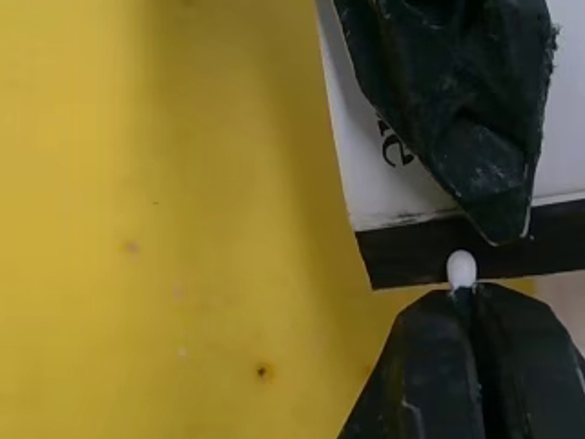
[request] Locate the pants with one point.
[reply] I can't tell, because I don't see any pants.
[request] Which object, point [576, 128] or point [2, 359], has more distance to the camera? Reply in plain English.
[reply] For point [576, 128] versus point [2, 359], the deeper object is point [2, 359].
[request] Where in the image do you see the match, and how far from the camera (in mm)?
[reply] [460, 268], 106 mm
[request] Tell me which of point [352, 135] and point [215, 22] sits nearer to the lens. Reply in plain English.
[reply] Between point [352, 135] and point [215, 22], the one more in the foreground is point [352, 135].
